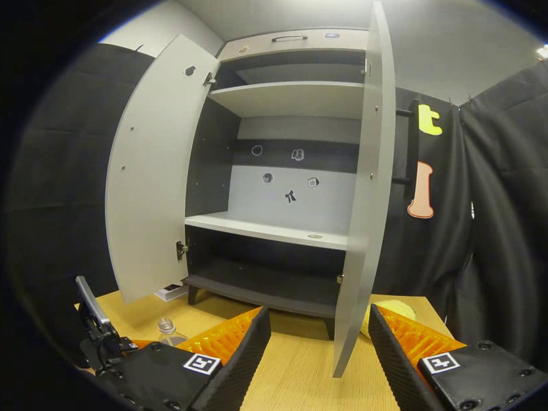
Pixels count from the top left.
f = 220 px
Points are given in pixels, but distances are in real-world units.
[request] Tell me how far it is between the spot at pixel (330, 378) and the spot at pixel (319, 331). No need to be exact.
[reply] 0.20 m.
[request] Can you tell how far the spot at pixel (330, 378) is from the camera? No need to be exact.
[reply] 0.30 m.
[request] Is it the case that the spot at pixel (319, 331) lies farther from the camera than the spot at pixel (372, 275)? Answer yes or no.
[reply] Yes.
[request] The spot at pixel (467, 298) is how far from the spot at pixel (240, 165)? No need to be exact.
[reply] 1.29 m.
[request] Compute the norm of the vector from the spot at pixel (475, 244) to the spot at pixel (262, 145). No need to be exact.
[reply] 1.14 m.
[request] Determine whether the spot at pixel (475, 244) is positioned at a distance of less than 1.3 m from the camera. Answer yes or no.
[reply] Yes.
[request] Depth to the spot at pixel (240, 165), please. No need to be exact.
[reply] 0.88 m.
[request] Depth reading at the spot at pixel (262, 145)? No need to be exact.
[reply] 0.85 m.
